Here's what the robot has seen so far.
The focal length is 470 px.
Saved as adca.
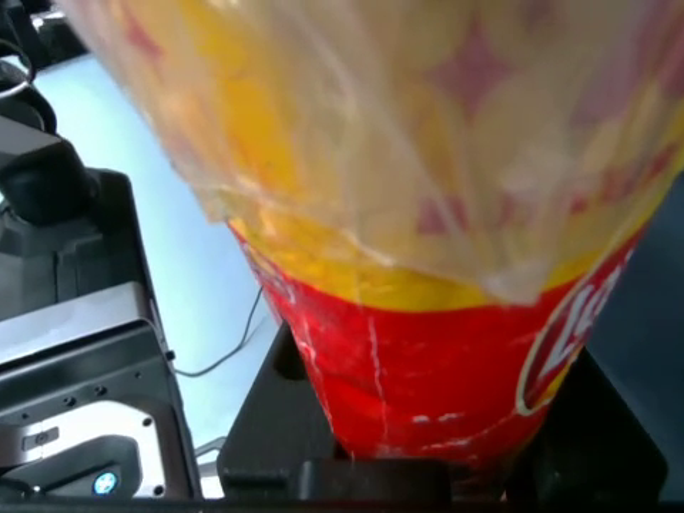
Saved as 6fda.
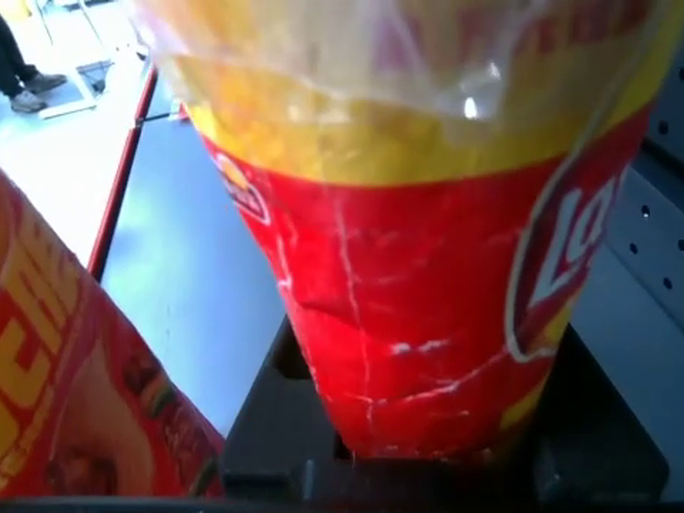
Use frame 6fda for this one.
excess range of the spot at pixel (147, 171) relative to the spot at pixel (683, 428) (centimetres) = 17.1
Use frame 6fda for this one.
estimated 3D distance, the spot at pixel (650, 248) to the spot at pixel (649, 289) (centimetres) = 1.9
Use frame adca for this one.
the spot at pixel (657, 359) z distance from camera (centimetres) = 28.3
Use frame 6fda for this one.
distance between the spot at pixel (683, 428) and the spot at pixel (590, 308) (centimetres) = 5.9
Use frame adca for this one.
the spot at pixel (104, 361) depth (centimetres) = 45.5
